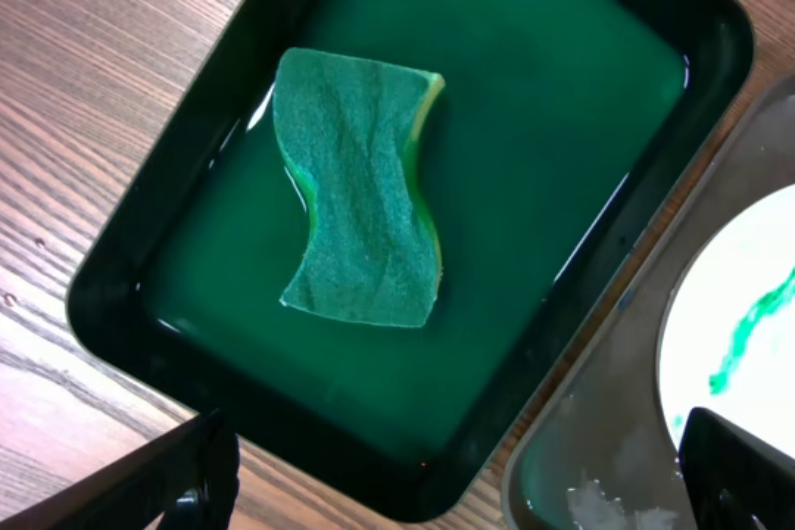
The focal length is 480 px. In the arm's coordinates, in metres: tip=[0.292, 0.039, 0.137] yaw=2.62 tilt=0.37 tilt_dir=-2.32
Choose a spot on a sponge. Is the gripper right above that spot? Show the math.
Sponge: at (352, 103)
Where the gripper would land: (433, 305)
Offset right in the image ≈ -0.034 m
Offset up in the image ≈ 0.090 m
Image right, in the arm's axes = (cos(yaw), sin(yaw)) = (cos(2.62), sin(2.62)) = (-0.867, 0.498)
Image up, in the arm's axes = (-sin(yaw), cos(yaw)) = (-0.498, -0.867)
Move = offset right · image right + offset up · image up = -0.034 · (-0.867, 0.498) + 0.090 · (-0.498, -0.867) = (-0.015, -0.095) m
Target = tip + move = (0.292, 0.039) + (-0.015, -0.095) = (0.277, -0.056) m
Length of the move = √((-0.015)² + (-0.095)²) = 0.096 m
Lined up (within 0.02 m)? 0.096 ≥ 0.02, so no
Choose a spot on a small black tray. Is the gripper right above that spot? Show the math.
Small black tray: at (702, 27)
Where the gripper would land: (433, 305)
Offset right in the image ≈ 0.120 m
Offset up in the image ≈ 0.132 m
Image right, in the arm's axes = (cos(yaw), sin(yaw)) = (cos(2.62), sin(2.62)) = (-0.867, 0.498)
Image up, in the arm's axes = (-sin(yaw), cos(yaw)) = (-0.498, -0.867)
Move = offset right · image right + offset up · image up = 0.120 · (-0.867, 0.498) + 0.132 · (-0.498, -0.867) = (-0.170, -0.055) m
Target = tip + move = (0.292, 0.039) + (-0.170, -0.055) = (0.122, -0.016) m
Length of the move = √((-0.170)² + (-0.055)²) = 0.179 m
Lined up (within 0.02 m)? 0.179 ≥ 0.02, so no
